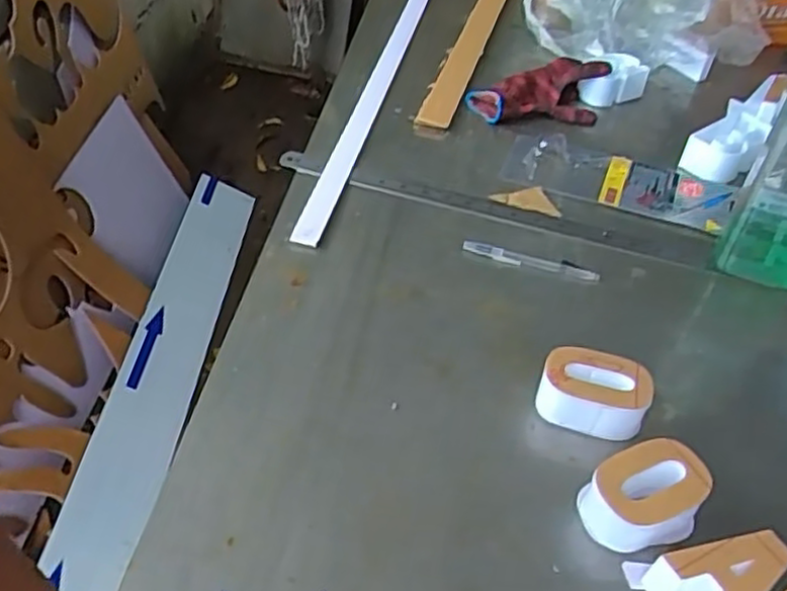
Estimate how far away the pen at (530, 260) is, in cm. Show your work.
Edges: (462, 246), (599, 277)
Actual size across the view ≈ 14.3 cm
Size in the image = sqrt((599 - 462)^2 + (277 - 246)^2) = 140 px
Focal length ≈ 740 px
Distance from the camera = focal length * actual size / size in the image = 740 * 14.3 / 140 = 75.6 cm
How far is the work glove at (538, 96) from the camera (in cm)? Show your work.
Edges: (464, 100), (611, 67)
Actual size across the view ≈ 19.5 cm
Size in the image = sqrt((611 - 464)^2 + (100 - 67)^2) = 151 px
Distance from the camera = focal length * actual size / size in the image = 740 * 19.5 / 151 = 95.6 cm
